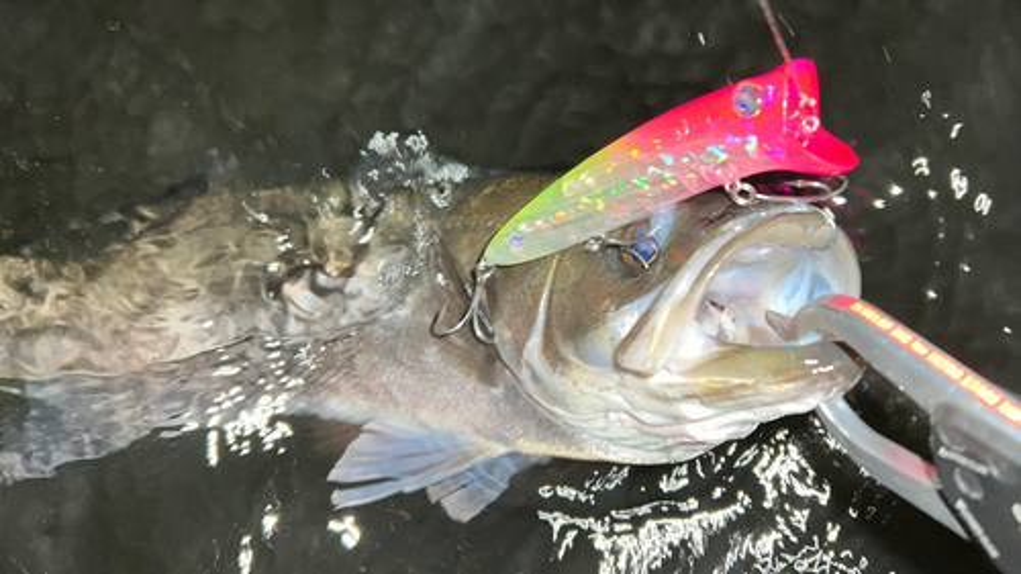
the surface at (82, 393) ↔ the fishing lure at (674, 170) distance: 10.1 in.
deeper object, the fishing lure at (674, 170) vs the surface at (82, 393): The surface at (82, 393).
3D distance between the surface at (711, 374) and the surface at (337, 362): 6.6 in.
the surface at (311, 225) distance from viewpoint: 15.7 in.
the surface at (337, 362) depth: 15.3 in.
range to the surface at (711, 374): 11.0 in.
